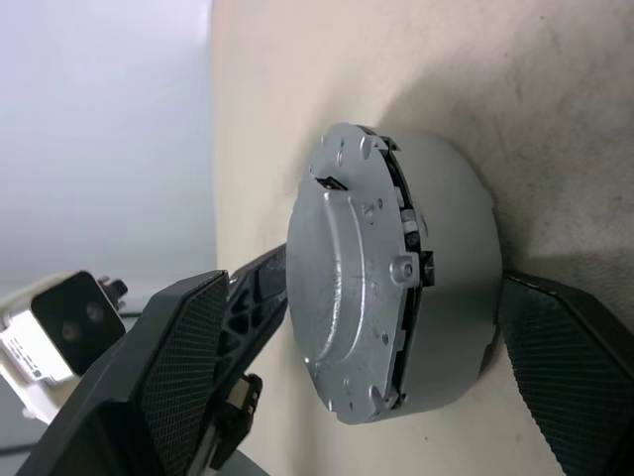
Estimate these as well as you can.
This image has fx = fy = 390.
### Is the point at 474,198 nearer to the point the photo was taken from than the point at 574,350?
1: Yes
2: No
2

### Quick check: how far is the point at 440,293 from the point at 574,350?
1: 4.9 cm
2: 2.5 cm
2

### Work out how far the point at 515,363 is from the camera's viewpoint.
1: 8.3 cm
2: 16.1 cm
1

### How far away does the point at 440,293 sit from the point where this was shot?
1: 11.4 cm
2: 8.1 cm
2

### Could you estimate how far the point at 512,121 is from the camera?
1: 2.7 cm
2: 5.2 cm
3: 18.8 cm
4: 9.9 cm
4

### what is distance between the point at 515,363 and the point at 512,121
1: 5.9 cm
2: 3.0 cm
1

